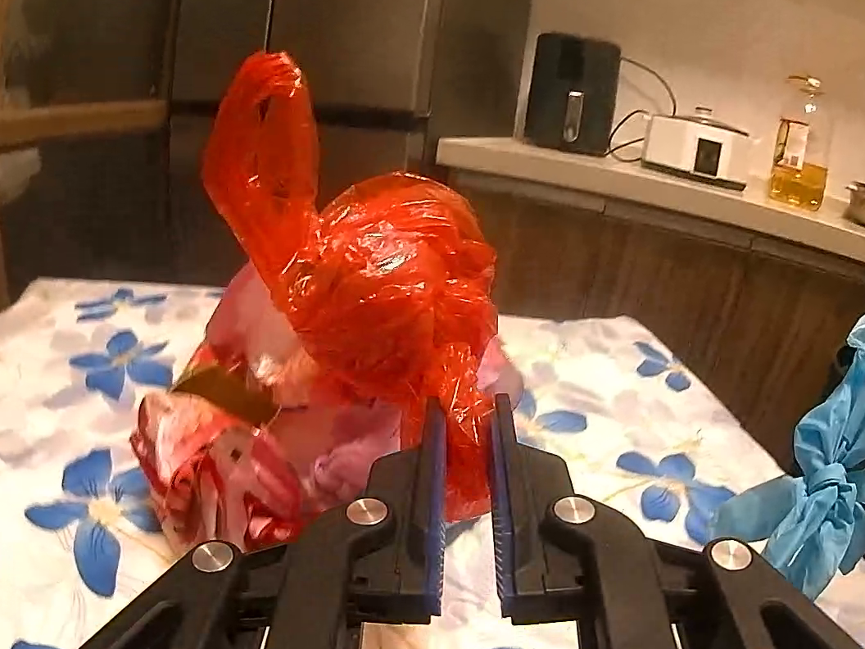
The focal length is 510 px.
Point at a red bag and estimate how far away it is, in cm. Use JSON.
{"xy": [382, 282], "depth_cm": 12.4}
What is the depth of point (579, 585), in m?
0.06
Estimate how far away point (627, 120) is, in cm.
125.3
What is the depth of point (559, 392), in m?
0.43
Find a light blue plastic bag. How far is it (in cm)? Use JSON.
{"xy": [815, 526], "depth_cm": 14.5}
